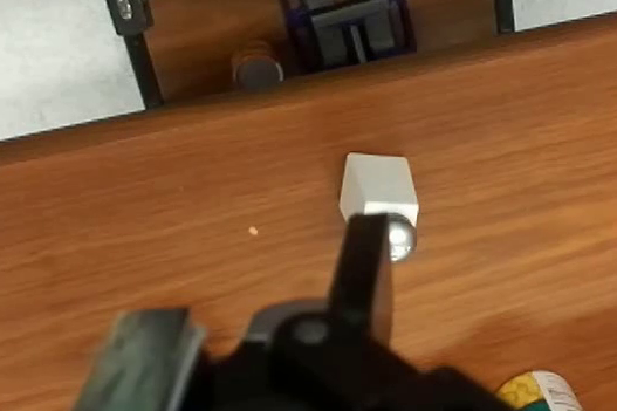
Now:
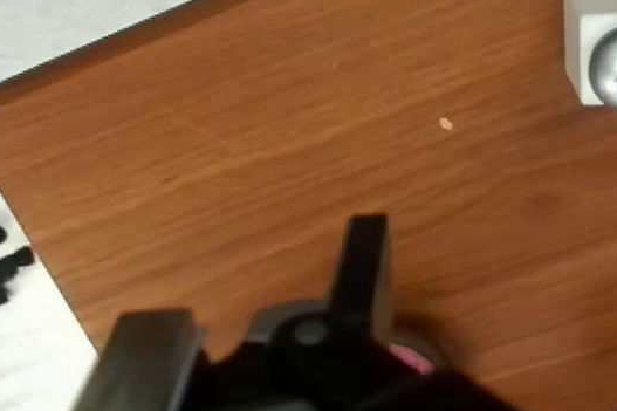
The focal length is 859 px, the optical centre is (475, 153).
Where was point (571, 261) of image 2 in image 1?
hidden
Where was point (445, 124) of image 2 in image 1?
[253, 231]
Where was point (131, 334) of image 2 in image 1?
on the gripper
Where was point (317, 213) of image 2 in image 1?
[146, 283]
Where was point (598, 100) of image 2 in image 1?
hidden
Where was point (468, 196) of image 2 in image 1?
[259, 276]
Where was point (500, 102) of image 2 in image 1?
[291, 220]
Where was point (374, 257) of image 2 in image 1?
on the gripper
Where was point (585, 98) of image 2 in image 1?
hidden
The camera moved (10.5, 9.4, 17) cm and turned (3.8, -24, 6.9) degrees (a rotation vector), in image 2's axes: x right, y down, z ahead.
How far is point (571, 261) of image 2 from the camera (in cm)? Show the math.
Match in image 1: hidden, so can't triangulate
Depth by eye: about 35.7 cm
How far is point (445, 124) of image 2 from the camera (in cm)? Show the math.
Match in image 1: (253, 231)
Lens distortion: small
Without the rotation = (253, 231) rotated by (-3.8, 24, -6.9) degrees = (632, 292)
Parallax in x = 632 - 445 = 187 px
Pixels from centre = 632 - 475 = 157 px
Depth = (focal length * move right - pixels from centre * move ahead) / parallax = (859 * 10.5 - 157 * 17) / 187 = (9019.5 - 2669) / 187 = 6350.5 / 187 = 34.0 cm
